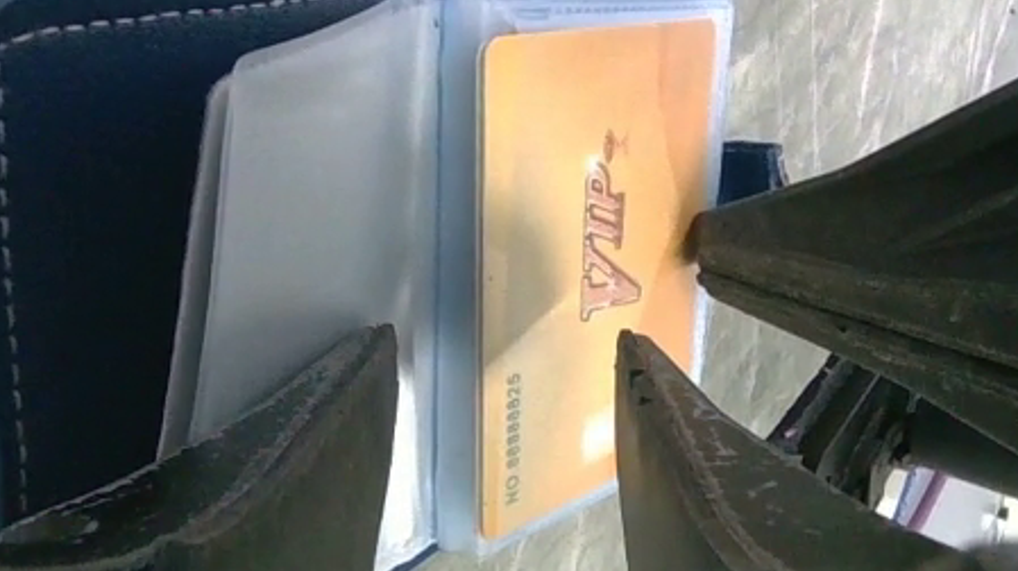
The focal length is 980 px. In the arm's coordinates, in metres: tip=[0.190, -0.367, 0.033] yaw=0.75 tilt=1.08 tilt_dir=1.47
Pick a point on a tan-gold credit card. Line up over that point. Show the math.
Tan-gold credit card: pixel (581, 227)
Spot straight below the gripper: (470, 338)
Offset right in the picture: about 0.021 m
Offset up in the picture: about 0.014 m
Picture right, in the arm's axes = (cos(yaw), sin(yaw)) = (cos(0.75), sin(0.75)) = (0.732, 0.682)
Picture up, in the arm's axes = (-sin(yaw), cos(yaw)) = (-0.682, 0.732)
Move = offset right * picture right + offset up * picture up = 0.021 * (0.732, 0.682) + 0.014 * (-0.682, 0.732) = (0.006, 0.025) m
New position = tip + move = (0.190, -0.367) + (0.006, 0.025) = (0.196, -0.342) m
Length of the move = sqrt(0.006^2 + 0.025^2) = 0.026 m
Lined up to begin with (within 0.02 m)? 0.026 >= 0.02, so no
